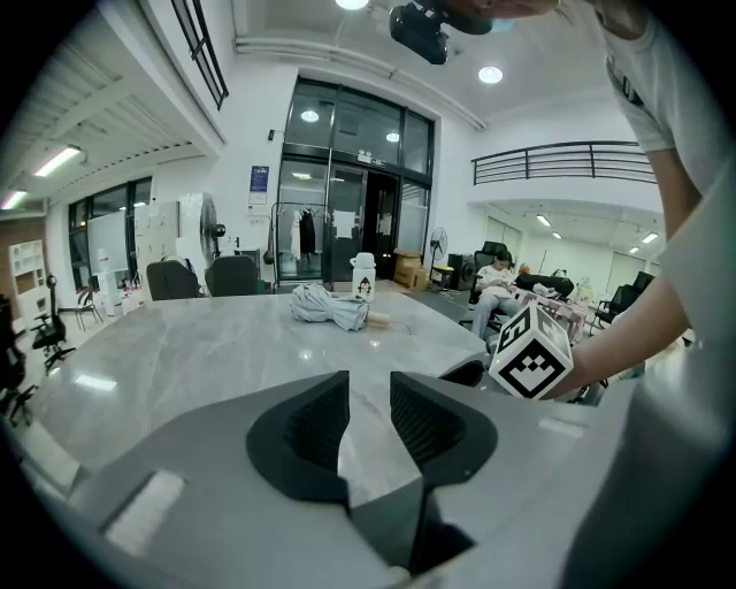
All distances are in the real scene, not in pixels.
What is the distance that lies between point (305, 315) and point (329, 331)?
84 mm

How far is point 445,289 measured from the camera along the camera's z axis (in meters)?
3.75

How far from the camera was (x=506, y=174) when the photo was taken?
10.275ft

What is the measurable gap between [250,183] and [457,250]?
4.96 m

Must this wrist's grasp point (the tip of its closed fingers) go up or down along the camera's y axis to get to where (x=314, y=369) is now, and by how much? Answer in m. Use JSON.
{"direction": "down", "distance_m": 0.097}

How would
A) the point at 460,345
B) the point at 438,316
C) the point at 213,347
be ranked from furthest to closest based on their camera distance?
the point at 438,316
the point at 460,345
the point at 213,347

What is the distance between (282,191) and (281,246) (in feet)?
3.47

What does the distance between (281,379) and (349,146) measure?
13.648 feet

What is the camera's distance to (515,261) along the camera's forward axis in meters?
5.84

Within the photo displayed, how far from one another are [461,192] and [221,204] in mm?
5415

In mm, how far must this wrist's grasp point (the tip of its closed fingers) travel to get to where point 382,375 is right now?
219

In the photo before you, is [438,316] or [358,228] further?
[358,228]

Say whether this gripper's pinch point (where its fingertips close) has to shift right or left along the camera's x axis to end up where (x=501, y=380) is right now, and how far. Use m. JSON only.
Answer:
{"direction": "right", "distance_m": 0.125}

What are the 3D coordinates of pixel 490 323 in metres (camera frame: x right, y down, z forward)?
(1.455, 0.415, 1.839)

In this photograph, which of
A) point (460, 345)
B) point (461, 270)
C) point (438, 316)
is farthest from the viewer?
point (461, 270)

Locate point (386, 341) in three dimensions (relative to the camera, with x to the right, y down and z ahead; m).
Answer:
(0.040, 0.127, 0.416)

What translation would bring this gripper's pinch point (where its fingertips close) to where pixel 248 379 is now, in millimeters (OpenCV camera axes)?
(-221, 103, 137)

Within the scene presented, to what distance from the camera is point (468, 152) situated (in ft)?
12.28

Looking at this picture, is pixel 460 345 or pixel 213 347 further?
pixel 460 345

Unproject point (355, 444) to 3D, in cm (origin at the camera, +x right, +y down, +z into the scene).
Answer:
(-1.8, 19.3, 17.3)

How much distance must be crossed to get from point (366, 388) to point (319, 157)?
3.85 m

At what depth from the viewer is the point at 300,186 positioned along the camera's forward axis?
2.91m

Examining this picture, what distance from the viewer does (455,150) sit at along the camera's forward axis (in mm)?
3587

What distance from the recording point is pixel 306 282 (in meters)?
3.40

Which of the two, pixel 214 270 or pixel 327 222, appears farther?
pixel 327 222

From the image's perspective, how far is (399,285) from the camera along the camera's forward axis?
3712 millimetres

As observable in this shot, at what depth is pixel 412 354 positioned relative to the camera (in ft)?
1.20
